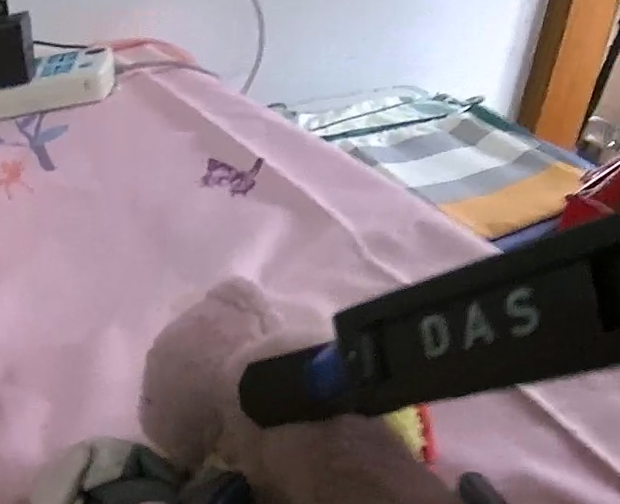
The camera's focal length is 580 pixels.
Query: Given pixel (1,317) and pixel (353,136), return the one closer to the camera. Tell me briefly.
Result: Pretty sure it's pixel (1,317).
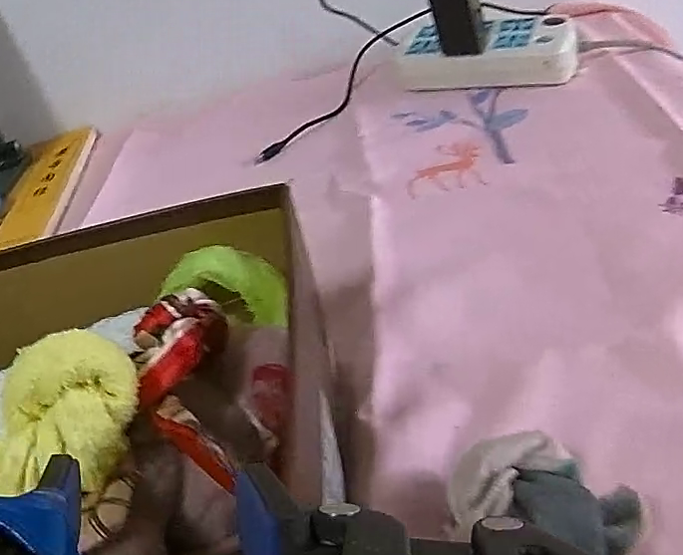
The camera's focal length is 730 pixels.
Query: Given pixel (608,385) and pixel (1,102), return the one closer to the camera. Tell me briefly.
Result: Pretty sure it's pixel (608,385).
